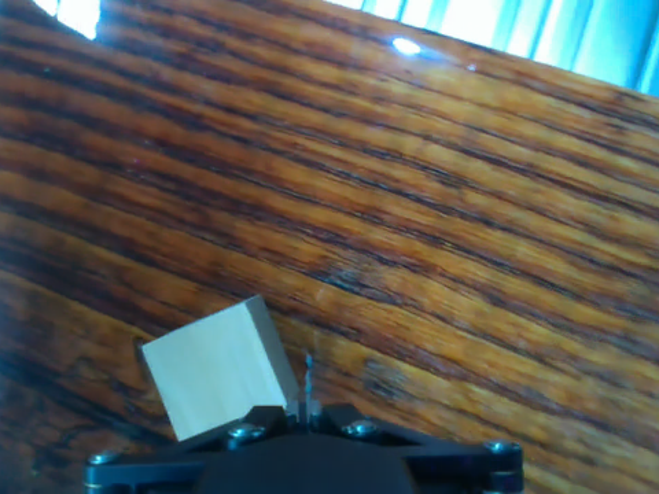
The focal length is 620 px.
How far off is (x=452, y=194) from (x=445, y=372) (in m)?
0.102

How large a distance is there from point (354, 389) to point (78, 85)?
0.244 m

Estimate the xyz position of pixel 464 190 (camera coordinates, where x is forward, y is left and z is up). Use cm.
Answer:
(35.8, -7.8, 3.3)

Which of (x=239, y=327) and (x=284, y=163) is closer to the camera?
(x=239, y=327)

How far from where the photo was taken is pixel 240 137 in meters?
0.366

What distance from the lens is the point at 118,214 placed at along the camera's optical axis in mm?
369

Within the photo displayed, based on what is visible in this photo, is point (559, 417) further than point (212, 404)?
Yes

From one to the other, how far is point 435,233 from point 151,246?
0.168 meters

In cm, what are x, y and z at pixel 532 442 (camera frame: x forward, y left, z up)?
(35.4, -11.4, -11.0)

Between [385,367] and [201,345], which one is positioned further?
[385,367]

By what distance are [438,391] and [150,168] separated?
0.214 metres

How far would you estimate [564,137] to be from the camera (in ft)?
1.169

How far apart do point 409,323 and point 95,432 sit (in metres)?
0.197

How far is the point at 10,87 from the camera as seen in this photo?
14.67 inches

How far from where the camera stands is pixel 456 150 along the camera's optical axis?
14.14 inches

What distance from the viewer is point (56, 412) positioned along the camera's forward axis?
1.211 ft

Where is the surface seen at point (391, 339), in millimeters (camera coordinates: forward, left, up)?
(360, -36, -54)

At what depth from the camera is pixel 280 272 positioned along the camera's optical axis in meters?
0.364

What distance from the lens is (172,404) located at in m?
0.309

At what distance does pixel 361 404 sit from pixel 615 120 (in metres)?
0.216

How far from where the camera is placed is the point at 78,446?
369mm
